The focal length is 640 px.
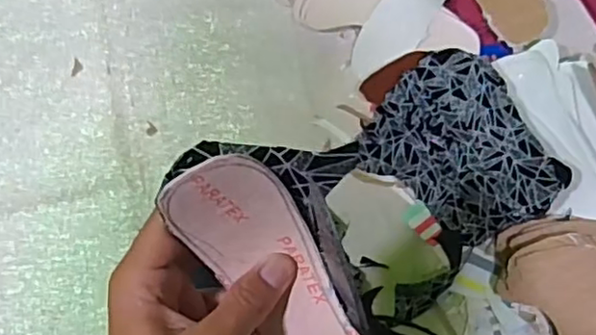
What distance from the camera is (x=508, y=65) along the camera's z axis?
24.63 inches

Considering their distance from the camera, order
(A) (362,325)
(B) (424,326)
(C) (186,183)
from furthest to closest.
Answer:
(B) (424,326), (A) (362,325), (C) (186,183)

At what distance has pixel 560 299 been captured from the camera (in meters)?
0.531

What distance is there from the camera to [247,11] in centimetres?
67.8

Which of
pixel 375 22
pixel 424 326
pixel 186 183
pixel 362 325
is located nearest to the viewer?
pixel 186 183

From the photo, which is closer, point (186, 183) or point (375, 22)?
point (186, 183)

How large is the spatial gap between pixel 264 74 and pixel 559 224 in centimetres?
31.7

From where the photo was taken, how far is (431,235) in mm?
590

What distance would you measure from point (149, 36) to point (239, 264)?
42.5cm

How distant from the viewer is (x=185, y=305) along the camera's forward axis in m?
0.306

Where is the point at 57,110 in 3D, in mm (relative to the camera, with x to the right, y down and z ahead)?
(-232, -52, 660)

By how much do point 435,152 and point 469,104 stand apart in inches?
2.01

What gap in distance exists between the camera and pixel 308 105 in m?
0.648

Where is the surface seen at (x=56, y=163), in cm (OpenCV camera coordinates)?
(-23.2, 0.0, 64.9)

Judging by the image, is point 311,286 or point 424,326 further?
point 424,326

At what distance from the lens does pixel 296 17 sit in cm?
66.7

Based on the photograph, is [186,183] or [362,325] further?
[362,325]

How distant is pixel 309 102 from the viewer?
648mm

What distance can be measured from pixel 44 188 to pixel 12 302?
113 millimetres

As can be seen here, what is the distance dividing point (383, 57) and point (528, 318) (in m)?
0.283

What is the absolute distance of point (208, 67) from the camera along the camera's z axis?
66.9 cm

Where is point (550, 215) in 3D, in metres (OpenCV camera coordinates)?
(0.230, 0.044, 0.572)

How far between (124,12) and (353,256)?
0.333 metres
